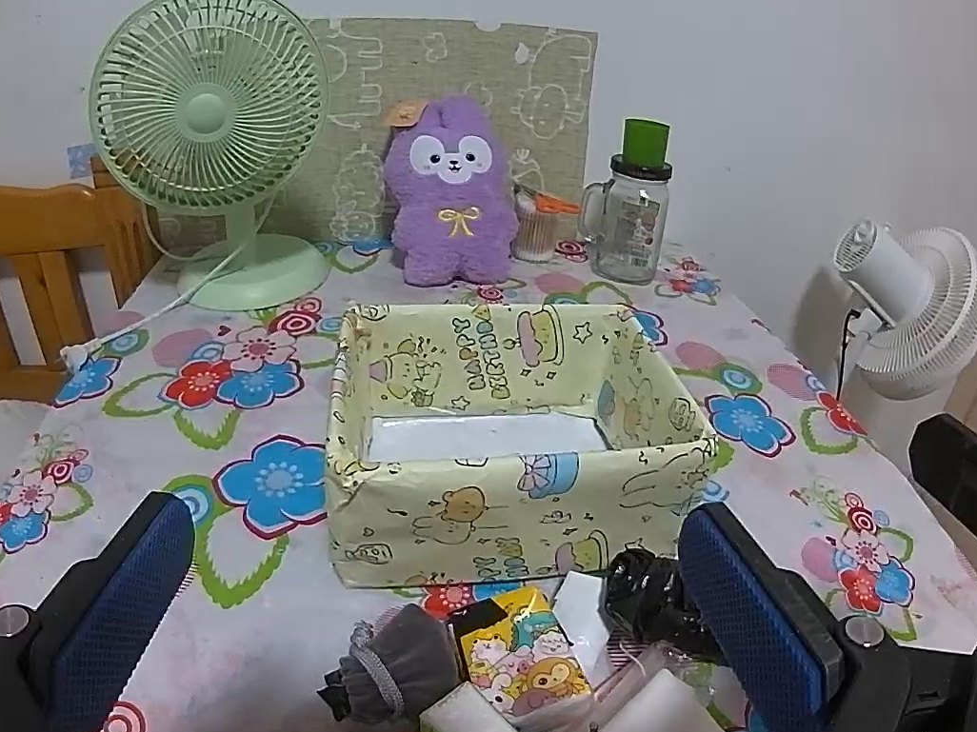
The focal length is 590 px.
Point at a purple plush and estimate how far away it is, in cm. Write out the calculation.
Position in the image: (450, 204)
Opposite edges: (394, 200), (513, 183)
Apparent size = √((513 - 394)² + (200 - 183)²) = 120 px
Real size ≈ 13.5 cm
Distance from the camera = focal length × real size / apparent size = 590 × 13.5 / 120 = 66.4 cm
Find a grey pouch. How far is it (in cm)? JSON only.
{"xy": [384, 665], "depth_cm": 22.5}
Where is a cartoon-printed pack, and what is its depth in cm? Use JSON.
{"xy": [527, 661], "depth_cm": 23.0}
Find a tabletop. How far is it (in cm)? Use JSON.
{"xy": [236, 389], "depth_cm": 46.0}
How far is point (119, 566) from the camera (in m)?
0.079
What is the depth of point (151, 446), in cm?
39.1
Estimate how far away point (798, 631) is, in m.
0.064
